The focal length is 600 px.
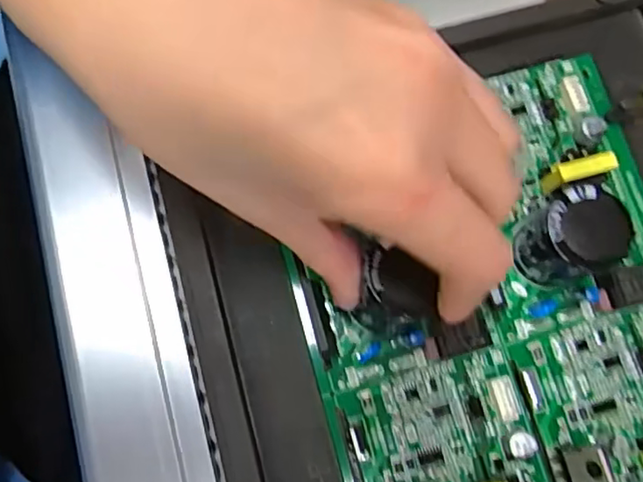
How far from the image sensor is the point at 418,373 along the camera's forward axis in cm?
23.4

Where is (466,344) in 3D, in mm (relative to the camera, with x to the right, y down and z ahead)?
(54, 38, 221)

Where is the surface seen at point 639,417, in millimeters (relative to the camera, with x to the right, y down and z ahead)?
(123, 68, 230)

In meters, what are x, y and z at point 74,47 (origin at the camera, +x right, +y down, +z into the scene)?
(-0.063, -0.049, 0.151)

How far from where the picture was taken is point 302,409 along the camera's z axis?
230mm

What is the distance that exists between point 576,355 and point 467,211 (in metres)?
0.121

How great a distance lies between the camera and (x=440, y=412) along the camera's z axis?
0.230 meters

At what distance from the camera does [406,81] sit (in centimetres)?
13.4

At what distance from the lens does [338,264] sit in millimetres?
195

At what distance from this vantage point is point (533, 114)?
25.9 centimetres

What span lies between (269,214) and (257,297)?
3.07 inches

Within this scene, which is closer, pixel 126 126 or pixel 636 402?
pixel 126 126

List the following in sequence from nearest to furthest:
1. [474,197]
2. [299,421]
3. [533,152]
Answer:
[474,197] < [299,421] < [533,152]

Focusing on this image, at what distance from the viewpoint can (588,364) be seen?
235mm

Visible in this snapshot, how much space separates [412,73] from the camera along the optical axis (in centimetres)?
13.4

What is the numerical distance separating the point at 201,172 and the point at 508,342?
0.476ft

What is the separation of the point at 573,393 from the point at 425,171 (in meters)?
0.146

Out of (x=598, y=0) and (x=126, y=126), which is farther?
(x=598, y=0)

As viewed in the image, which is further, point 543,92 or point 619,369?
point 543,92

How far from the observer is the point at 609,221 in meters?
0.204

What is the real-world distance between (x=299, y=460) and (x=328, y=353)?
0.041 meters

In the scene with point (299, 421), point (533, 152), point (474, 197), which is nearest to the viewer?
point (474, 197)

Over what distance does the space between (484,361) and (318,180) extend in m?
0.135
